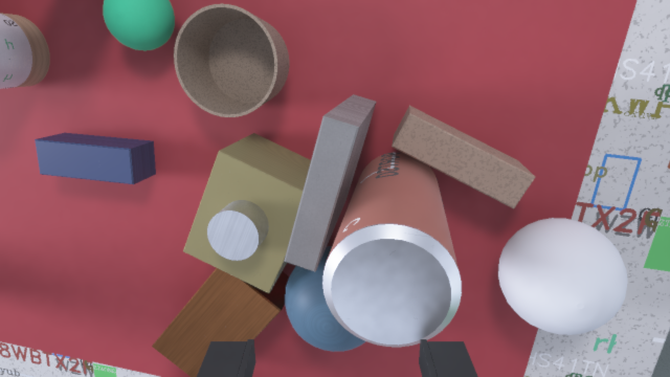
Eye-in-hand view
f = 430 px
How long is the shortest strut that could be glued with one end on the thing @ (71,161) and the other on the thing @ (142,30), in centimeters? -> 6.2 cm
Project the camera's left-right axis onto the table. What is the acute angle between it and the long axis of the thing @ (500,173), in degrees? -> 26 deg
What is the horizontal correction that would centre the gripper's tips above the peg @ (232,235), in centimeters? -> 6.9 cm
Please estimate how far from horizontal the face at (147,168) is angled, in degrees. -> 90 deg
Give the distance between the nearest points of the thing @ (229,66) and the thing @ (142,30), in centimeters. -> 1.6 cm
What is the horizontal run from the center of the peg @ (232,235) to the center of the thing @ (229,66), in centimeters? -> 9.0 cm
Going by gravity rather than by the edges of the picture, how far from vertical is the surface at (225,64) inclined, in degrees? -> 90 deg
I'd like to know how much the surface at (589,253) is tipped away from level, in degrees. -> 50 deg
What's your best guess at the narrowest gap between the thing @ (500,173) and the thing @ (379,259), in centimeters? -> 0.5 cm
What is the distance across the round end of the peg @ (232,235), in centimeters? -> 2.9 cm
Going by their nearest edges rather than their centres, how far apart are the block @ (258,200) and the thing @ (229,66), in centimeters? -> 1.6 cm
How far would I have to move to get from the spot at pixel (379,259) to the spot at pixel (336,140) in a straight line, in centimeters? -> 5.2 cm
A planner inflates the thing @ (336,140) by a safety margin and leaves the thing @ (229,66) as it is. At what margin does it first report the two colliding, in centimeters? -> 4.1 cm
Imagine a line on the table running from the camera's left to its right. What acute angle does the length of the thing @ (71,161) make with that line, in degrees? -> 3 deg
